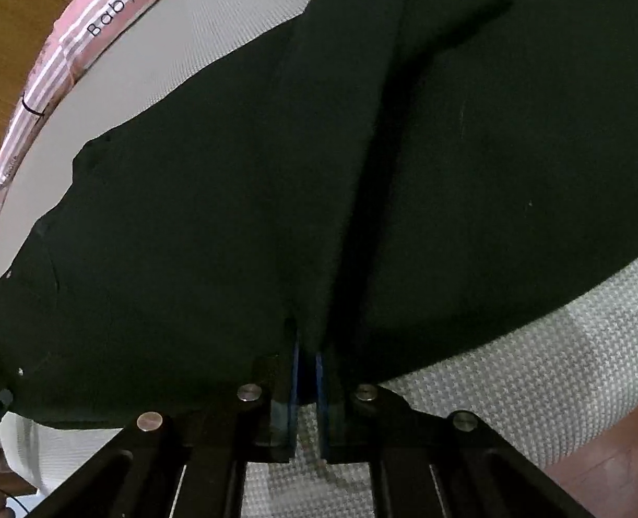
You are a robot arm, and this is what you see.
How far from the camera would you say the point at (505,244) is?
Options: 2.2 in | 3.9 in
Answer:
3.9 in
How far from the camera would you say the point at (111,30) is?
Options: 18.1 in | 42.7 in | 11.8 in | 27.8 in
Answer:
11.8 in
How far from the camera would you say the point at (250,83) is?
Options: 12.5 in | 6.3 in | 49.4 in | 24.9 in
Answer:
6.3 in
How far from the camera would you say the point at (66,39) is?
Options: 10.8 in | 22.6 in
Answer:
10.8 in
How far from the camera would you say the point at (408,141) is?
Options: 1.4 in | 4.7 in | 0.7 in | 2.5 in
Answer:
4.7 in
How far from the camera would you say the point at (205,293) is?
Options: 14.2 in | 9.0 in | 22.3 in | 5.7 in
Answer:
5.7 in
